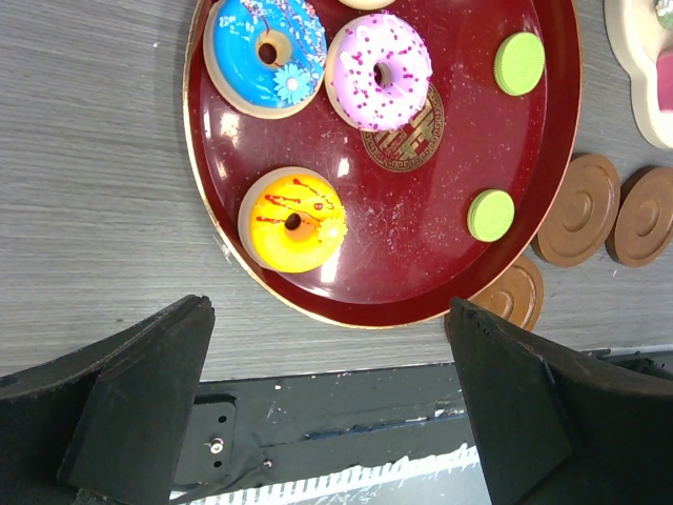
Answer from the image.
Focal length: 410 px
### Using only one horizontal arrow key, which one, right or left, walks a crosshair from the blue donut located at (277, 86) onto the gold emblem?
right

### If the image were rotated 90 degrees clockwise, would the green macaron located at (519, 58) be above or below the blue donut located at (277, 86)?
below

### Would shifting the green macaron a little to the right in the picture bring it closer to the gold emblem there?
no

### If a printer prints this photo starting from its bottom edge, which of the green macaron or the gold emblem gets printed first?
the gold emblem

